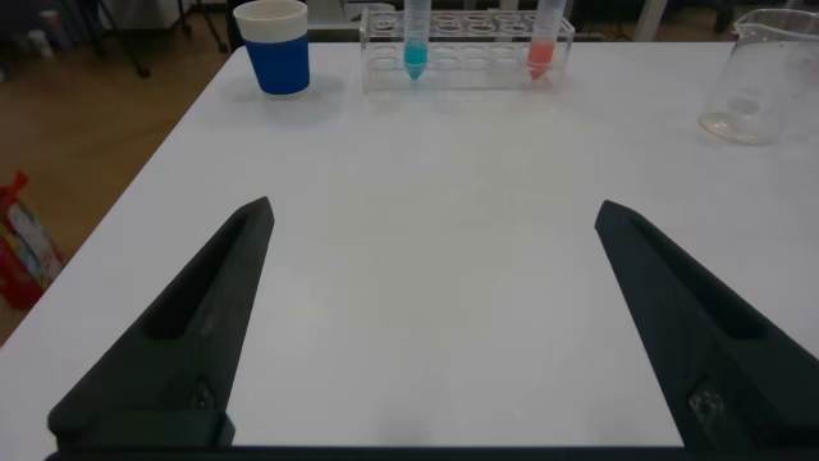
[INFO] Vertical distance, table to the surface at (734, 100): 41 millimeters
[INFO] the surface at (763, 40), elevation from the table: 96 millimeters
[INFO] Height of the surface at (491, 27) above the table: 53 millimeters
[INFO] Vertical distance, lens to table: 226 millimeters
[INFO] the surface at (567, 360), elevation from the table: 0 millimeters
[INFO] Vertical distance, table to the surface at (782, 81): 67 millimeters
